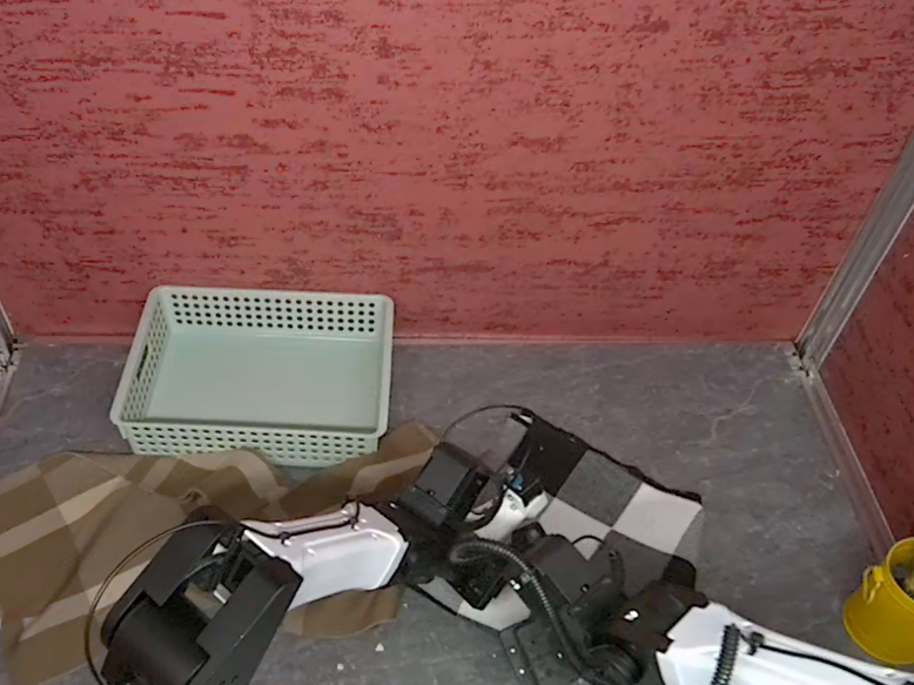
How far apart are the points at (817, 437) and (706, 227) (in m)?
0.323
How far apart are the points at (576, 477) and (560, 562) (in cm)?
39.5
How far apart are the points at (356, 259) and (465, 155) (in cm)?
20.9
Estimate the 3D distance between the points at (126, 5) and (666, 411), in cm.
82.8
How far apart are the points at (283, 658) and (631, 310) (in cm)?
69.7
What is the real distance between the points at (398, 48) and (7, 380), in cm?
72.1
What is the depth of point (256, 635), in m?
0.555
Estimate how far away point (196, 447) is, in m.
1.070
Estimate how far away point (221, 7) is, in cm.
88.5
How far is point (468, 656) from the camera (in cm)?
93.9
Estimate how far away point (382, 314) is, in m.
1.180
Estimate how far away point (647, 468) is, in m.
1.089
